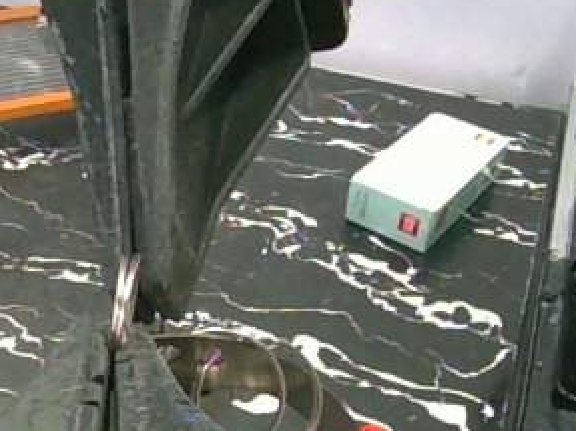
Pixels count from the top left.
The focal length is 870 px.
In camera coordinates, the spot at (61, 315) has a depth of 46.0 centimeters.
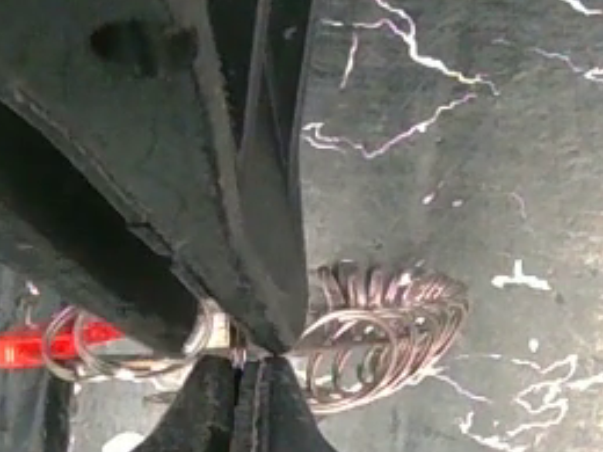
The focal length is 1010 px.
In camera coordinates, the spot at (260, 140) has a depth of 13.1 centimeters.
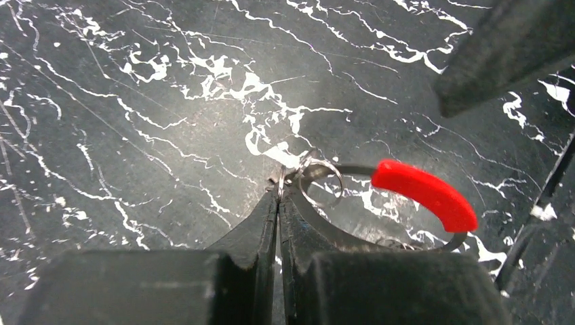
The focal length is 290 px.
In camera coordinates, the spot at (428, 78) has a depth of 24.9 centimeters.
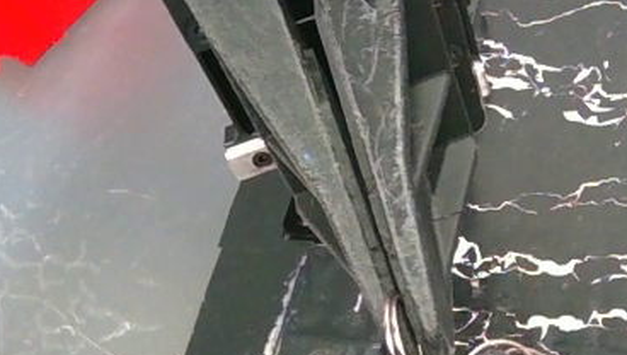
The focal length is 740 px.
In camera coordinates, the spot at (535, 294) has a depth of 38.0 centimeters.
